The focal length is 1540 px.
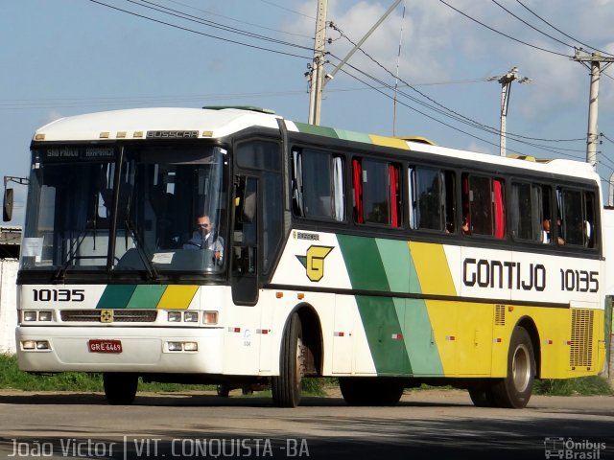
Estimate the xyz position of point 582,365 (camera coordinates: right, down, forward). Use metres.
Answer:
(4.30, 2.12, 24.02)

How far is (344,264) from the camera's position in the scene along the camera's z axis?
18969 millimetres

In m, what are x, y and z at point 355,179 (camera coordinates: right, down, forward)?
(0.61, -0.64, 19.50)

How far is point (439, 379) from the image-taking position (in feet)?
70.3

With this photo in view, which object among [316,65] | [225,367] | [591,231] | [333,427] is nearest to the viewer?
[333,427]

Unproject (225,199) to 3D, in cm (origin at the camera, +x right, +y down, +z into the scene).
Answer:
(-91, -34, 1730)

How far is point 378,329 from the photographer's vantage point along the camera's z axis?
19.7m

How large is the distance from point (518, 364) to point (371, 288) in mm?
4002

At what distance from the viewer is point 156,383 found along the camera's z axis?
83.7 feet

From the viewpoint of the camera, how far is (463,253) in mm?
21312

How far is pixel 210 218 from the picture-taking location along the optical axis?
17172 millimetres

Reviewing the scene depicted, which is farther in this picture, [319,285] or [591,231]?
[591,231]

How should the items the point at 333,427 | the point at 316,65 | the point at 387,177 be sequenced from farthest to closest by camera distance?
the point at 316,65 → the point at 387,177 → the point at 333,427

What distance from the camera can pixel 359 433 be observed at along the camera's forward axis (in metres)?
13.9

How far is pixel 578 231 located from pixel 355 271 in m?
5.93

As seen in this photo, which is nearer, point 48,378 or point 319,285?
point 319,285

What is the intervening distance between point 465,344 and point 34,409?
7054mm

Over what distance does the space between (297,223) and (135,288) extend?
221cm

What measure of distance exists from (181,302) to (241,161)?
1.81 meters

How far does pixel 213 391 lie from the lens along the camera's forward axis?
26.5m

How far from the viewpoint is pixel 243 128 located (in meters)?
17.7

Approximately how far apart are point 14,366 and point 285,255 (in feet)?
27.7

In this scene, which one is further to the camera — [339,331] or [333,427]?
[339,331]
